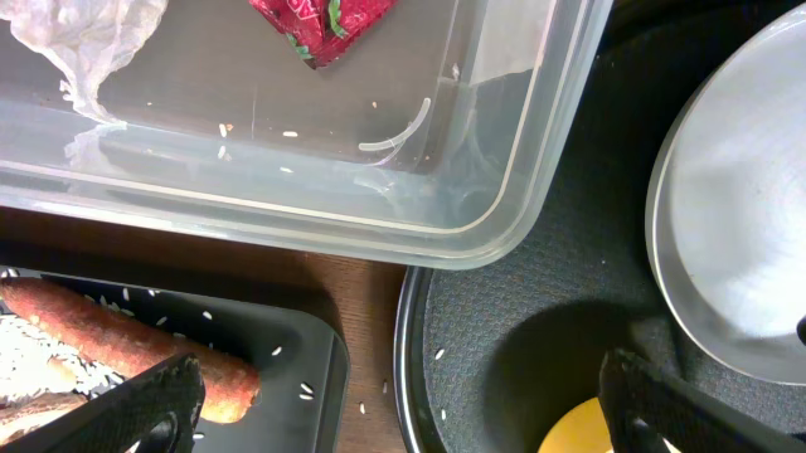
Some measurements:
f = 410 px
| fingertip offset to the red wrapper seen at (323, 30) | 1.3 inches left, then 2.8 inches up, then 4.5 inches forward |
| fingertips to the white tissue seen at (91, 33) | 6.9 inches |
